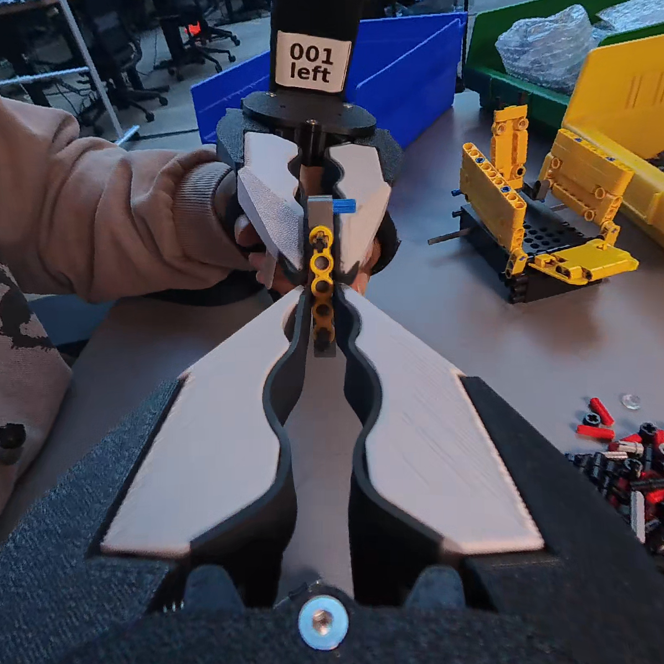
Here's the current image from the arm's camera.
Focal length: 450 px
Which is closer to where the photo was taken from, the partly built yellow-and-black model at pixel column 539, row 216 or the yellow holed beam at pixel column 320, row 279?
The yellow holed beam

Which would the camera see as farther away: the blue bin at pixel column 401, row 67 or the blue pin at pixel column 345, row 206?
The blue bin

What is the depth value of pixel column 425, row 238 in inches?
Approx. 15.2 inches

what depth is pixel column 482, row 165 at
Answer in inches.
Approx. 11.3 inches

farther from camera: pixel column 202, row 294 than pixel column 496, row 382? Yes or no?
Yes

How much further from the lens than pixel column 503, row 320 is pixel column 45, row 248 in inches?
Approx. 1.9 inches

